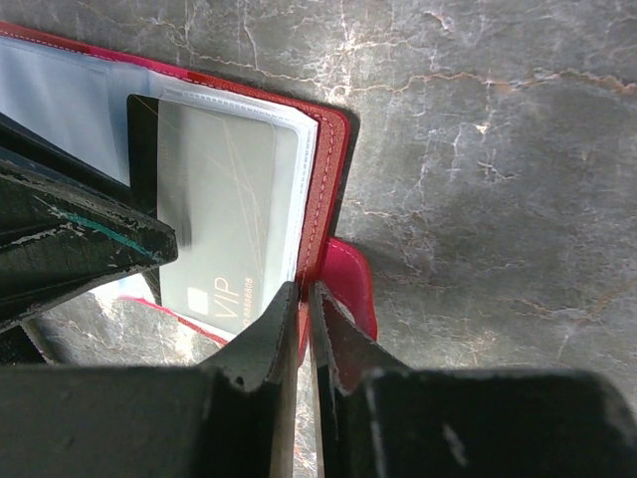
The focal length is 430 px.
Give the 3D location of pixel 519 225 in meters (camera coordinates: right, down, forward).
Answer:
(0.054, -0.004, 0.117)

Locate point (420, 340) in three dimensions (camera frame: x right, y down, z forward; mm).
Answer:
(34, 33, 143)

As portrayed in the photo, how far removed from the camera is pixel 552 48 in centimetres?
10.1

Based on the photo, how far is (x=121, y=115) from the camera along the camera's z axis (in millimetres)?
153

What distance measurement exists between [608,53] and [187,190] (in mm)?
127

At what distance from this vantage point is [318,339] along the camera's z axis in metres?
0.095

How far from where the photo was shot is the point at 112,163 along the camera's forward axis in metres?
0.162

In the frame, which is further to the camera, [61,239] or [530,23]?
[61,239]

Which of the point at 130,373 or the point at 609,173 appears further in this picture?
the point at 609,173

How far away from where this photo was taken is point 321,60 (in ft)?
0.406

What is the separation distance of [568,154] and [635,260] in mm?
32

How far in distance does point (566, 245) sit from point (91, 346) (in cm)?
22.9

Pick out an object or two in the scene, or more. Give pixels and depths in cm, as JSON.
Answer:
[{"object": "black shiny credit card", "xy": [226, 219], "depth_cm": 15.1}]

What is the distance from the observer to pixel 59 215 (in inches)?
4.91

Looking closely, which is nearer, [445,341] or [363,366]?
[363,366]

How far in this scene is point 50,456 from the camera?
0.097 feet

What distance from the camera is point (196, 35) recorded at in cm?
13.7

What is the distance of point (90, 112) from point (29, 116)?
35 millimetres
